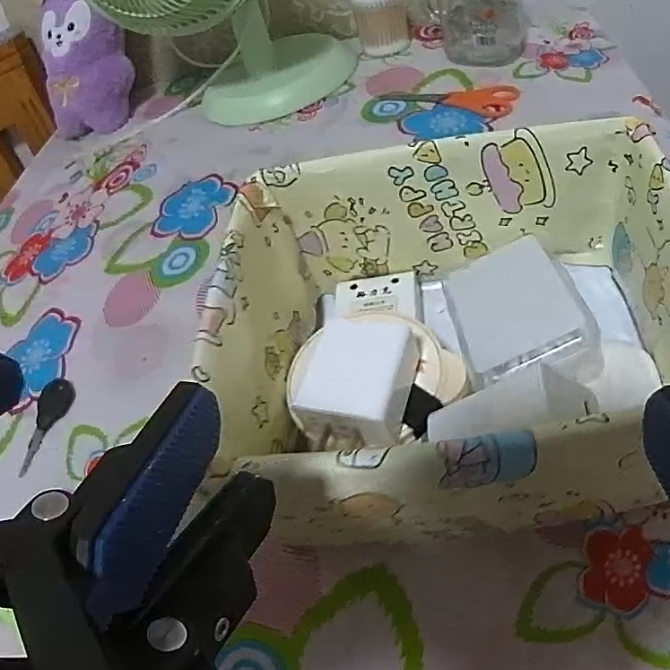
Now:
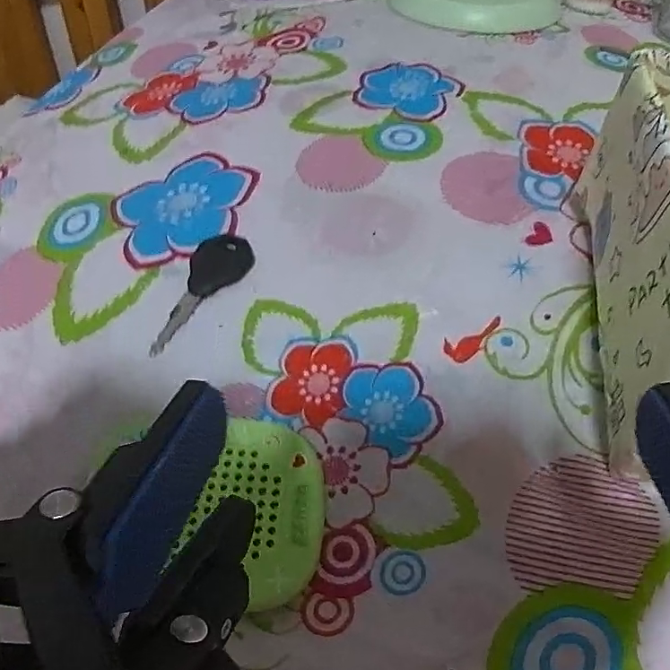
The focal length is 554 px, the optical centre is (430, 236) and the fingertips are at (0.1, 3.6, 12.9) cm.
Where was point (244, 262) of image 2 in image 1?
[68, 399]
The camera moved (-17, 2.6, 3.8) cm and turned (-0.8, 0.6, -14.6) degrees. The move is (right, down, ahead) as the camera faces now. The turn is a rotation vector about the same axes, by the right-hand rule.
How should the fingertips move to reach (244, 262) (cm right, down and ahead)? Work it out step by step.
In image 1: (68, 399)
Lens distortion: too large to triangulate
Depth by eye ≈ 25.2 cm
Right of the camera ≈ -8.8 cm
Down from the camera ≈ 1.2 cm
Offset = (right, down, depth) − fingertips = (-8.8, 1.2, 25.2) − (0.1, 3.6, 12.9) = (-8.9, -2.4, 12.3) cm
Between the fingers? no
